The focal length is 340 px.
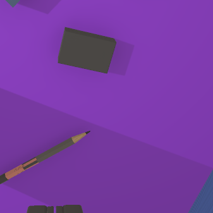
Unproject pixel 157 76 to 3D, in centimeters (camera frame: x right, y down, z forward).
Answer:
(5.8, -3.5, 40.2)

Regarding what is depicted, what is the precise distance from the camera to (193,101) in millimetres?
423

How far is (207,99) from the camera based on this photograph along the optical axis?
424 mm

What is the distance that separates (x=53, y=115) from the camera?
1.334ft

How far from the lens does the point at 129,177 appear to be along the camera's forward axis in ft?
1.509

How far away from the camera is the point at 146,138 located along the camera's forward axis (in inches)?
17.20

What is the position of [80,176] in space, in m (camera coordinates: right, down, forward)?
(-0.035, 0.093, 0.449)

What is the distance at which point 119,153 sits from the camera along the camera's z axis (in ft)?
1.448

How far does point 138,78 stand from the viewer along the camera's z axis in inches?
15.77

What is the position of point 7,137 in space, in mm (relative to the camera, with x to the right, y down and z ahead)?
(-123, 38, 411)

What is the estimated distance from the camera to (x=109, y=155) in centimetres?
44.1

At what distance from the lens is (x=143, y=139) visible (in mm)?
437
